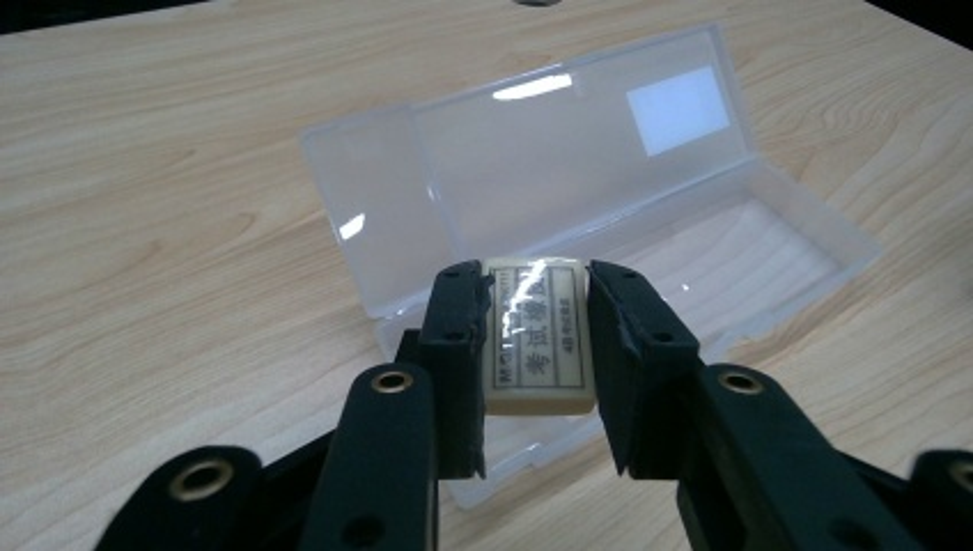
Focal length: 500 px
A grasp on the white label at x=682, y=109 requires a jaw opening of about thirty-two millimetres.
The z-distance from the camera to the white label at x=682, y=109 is two hundred forty-three millimetres.
